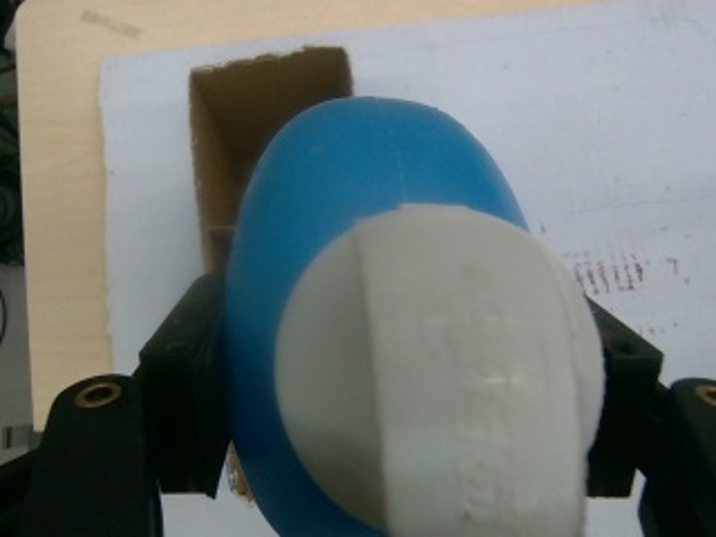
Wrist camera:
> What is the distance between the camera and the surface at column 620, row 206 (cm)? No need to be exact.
Maybe 46 cm.
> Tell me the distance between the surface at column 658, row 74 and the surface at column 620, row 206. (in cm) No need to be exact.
14 cm
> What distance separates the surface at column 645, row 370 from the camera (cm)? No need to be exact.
Around 8 cm.
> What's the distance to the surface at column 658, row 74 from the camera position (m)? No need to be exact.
0.48 m or so.
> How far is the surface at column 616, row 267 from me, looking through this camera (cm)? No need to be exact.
Estimated at 46 cm.
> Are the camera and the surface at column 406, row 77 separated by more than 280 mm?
yes
